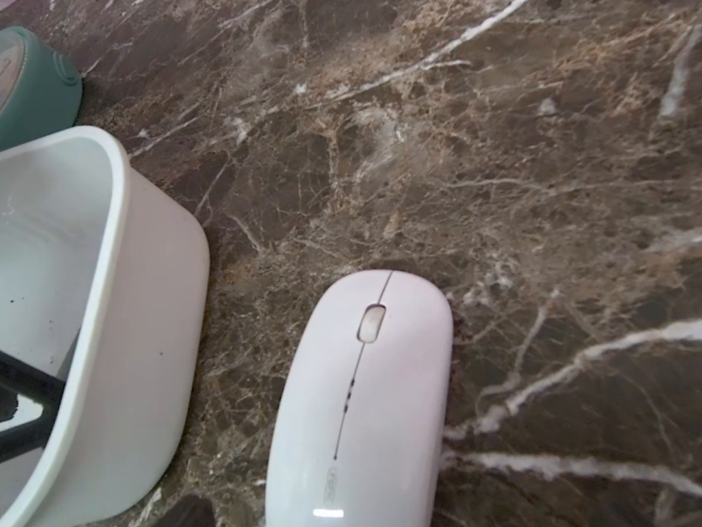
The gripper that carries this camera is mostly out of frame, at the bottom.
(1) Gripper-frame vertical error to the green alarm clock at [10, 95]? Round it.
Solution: up: 5 centimetres
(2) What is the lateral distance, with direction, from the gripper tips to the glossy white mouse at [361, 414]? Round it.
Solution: left: 1 centimetre
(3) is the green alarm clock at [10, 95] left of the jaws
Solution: yes
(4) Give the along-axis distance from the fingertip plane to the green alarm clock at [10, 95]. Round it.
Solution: 26 centimetres
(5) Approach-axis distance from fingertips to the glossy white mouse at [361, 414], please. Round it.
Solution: 5 centimetres
